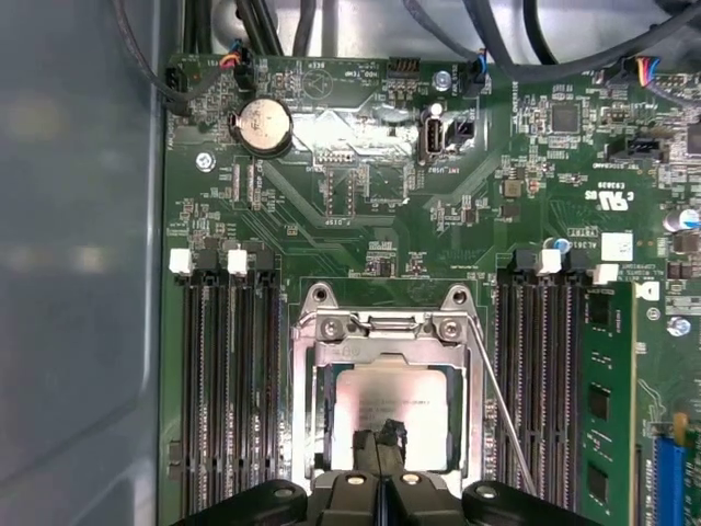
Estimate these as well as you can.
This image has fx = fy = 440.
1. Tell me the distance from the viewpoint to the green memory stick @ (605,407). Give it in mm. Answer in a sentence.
It's 156 millimetres away.
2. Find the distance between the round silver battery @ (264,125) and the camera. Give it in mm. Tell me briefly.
About 168 millimetres.
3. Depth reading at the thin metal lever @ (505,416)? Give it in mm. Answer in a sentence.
That's 174 millimetres.
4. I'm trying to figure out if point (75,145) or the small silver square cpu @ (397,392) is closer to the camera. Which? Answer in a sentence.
Point (75,145) sits closer.
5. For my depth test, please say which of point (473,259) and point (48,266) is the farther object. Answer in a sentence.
Point (473,259) is farther.
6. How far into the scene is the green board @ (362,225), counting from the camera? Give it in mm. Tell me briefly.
Approximately 175 millimetres.
